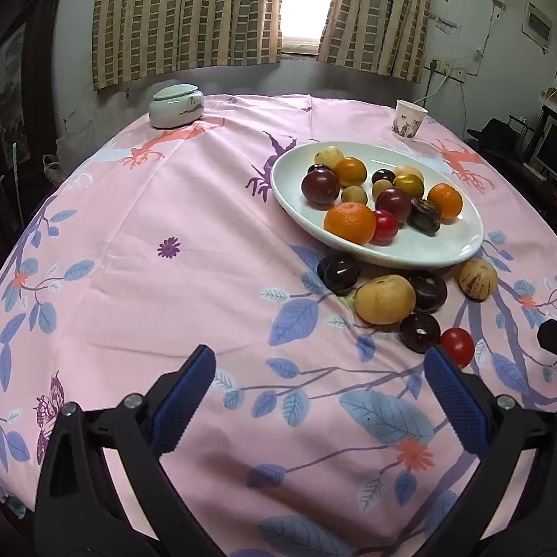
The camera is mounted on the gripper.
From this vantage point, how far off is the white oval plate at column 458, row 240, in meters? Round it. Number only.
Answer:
0.27
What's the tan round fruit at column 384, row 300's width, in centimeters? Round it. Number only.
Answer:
5
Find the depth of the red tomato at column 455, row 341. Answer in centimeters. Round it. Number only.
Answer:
17
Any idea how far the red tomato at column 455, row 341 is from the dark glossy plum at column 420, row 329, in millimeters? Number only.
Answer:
30
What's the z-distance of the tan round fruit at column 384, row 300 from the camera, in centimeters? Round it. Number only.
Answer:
18
